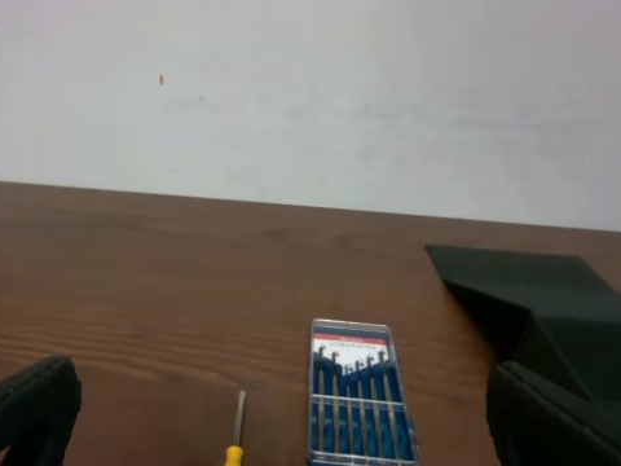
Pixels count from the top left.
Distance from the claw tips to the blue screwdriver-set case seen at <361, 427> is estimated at 215 millimetres.
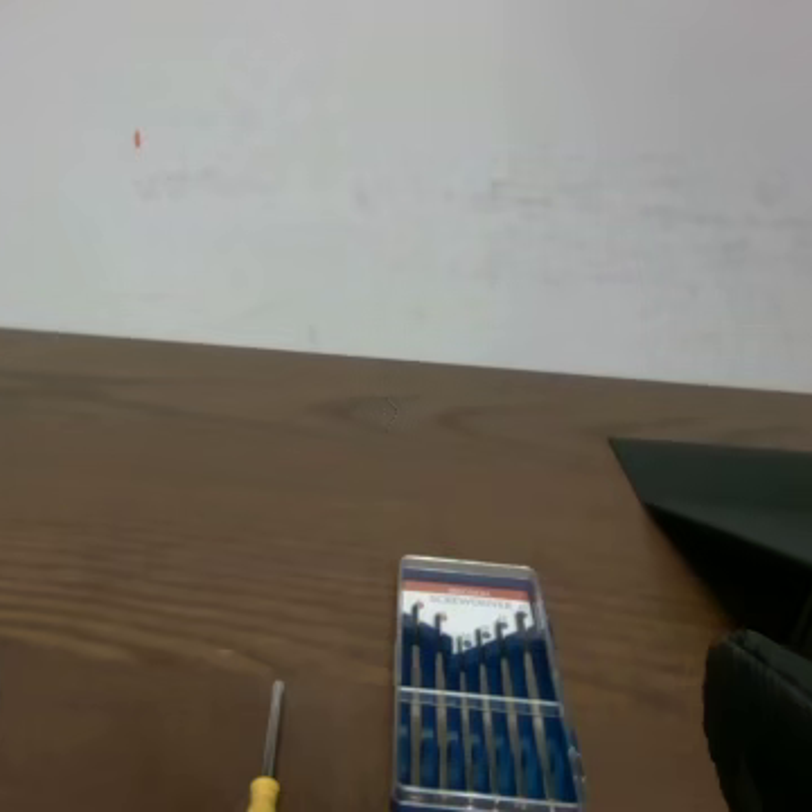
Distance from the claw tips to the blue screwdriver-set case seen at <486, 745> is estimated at 215 millimetres.
